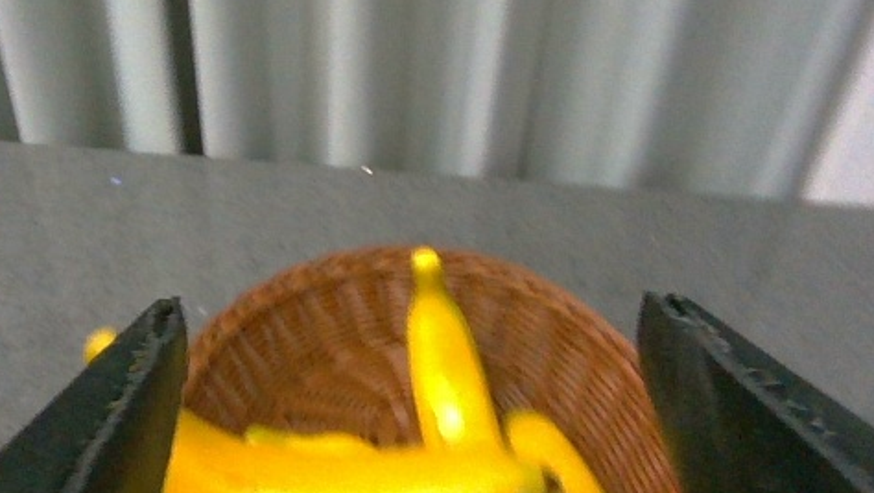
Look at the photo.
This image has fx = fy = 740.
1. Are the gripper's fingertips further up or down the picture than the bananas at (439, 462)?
The gripper's fingertips are further up in the picture.
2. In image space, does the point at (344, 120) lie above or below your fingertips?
The point at (344, 120) appears above the fingertips in the photo.
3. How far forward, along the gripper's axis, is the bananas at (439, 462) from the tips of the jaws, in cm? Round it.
I'd say 13cm.
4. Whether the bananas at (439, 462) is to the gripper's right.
yes
